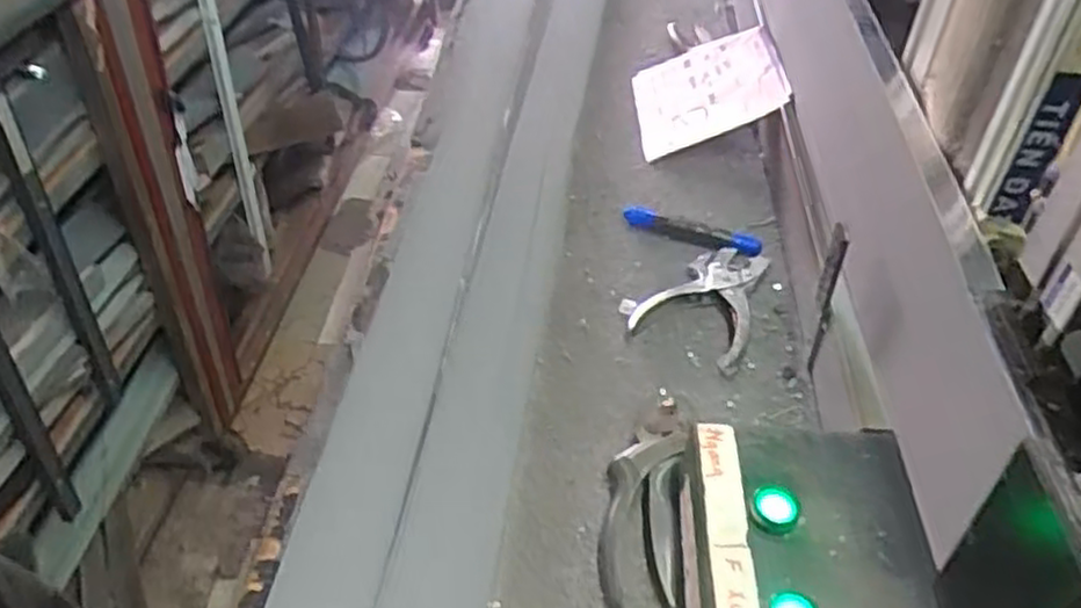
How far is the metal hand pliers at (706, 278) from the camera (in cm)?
76.5
